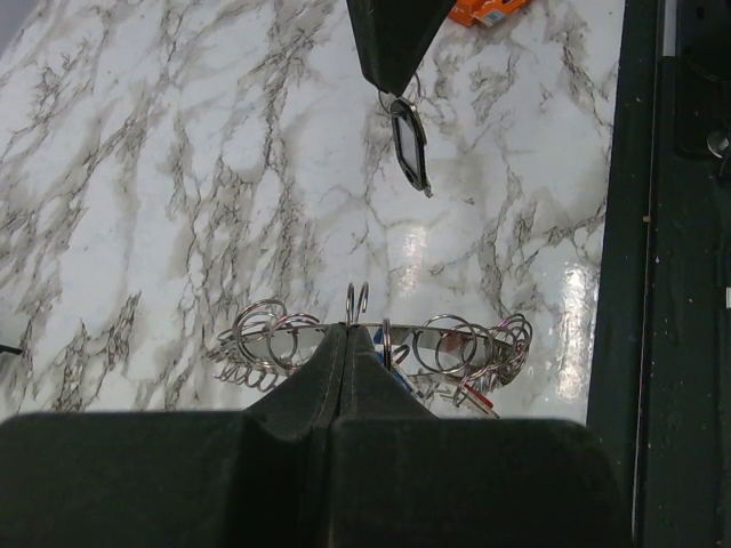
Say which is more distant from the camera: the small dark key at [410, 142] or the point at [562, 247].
the point at [562, 247]
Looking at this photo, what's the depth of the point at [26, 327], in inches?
~15.8 in
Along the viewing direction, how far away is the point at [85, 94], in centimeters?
~50.3 cm
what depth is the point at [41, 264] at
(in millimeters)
~425 mm
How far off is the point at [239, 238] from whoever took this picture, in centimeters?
~40.2 cm
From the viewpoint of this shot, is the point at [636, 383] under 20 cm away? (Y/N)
N
